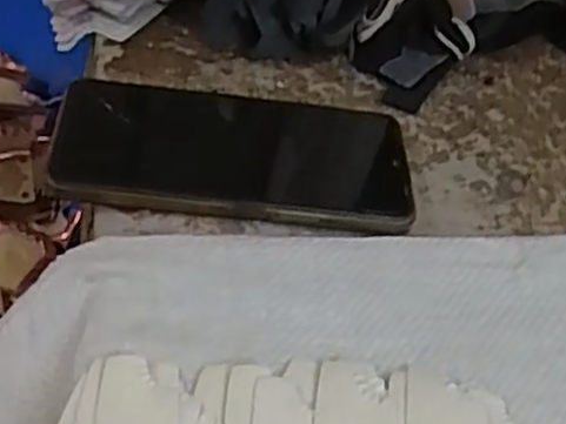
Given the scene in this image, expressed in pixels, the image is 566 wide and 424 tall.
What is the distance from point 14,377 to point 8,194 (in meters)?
0.179

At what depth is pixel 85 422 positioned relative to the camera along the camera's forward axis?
0.279m

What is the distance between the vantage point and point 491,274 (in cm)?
35.9

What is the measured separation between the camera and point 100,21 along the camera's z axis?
45.7 centimetres

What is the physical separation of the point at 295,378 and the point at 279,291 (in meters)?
0.038

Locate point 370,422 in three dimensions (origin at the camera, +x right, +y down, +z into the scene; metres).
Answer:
(0.031, 0.075, 0.296)

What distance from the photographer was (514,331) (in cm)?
34.2

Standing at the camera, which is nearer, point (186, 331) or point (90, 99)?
point (186, 331)

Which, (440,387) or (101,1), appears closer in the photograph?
(440,387)

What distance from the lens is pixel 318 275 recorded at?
33.9cm

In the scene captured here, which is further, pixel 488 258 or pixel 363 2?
pixel 363 2

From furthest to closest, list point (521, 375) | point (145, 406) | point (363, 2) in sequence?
1. point (363, 2)
2. point (521, 375)
3. point (145, 406)

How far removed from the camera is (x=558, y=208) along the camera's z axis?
15.96 inches

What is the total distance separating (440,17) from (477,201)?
5.13 inches

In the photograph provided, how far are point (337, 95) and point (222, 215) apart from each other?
0.125 m

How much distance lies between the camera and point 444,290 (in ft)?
1.142

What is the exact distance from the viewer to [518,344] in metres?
0.337

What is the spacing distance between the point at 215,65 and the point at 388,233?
145 mm

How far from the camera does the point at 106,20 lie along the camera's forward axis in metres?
0.458

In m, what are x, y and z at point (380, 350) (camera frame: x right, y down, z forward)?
(0.038, 0.054, 0.324)

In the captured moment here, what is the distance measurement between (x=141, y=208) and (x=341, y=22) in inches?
6.73

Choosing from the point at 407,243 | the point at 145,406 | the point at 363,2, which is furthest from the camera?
the point at 363,2

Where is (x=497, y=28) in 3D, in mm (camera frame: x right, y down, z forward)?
(126, -108, 496)
